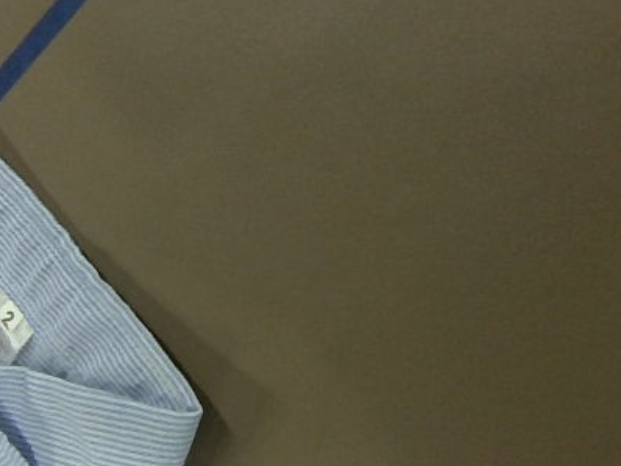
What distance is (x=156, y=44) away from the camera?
0.255 meters

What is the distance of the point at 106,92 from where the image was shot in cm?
26.1

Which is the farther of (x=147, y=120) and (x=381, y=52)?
(x=147, y=120)

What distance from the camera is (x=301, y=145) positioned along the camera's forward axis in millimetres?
242

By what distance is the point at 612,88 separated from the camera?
214mm

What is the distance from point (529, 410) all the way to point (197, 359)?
0.367ft

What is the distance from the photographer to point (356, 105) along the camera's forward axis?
9.32 inches

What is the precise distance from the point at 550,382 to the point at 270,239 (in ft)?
0.323

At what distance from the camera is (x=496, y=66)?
224 mm

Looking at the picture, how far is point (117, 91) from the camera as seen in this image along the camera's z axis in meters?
0.260

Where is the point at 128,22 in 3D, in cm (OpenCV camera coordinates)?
(-6.6, -7.7, 25.8)

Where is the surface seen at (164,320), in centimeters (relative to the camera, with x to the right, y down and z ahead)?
(-5.3, 3.2, 25.9)

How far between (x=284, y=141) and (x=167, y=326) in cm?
7.9

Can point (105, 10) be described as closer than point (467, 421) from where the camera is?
No

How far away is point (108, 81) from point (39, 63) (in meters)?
0.032

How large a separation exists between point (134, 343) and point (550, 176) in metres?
0.149

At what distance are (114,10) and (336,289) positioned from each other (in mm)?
130

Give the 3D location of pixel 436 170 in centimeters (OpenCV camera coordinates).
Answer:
(3.9, -2.0, 23.0)

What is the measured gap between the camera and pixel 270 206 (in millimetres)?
245

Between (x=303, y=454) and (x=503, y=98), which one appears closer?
(x=503, y=98)

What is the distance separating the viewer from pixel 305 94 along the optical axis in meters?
0.242
